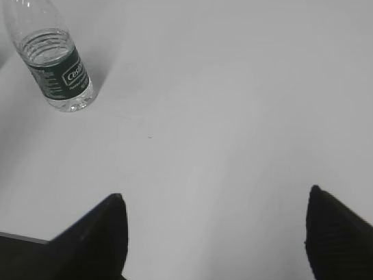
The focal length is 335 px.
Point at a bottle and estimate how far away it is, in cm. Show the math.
Pixel: (55, 57)
Edge pixels: (22, 59), (70, 35)
Span in pixels = √((70 − 22)² + (59 − 35)²) = 54 px
Actual span ≈ 5.5 cm
Depth = focal length × actual span ÷ span in pixels = 335 × 5.5 ÷ 54 = 34.1 cm
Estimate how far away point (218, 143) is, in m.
0.399
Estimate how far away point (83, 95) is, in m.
0.418
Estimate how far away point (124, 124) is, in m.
0.419
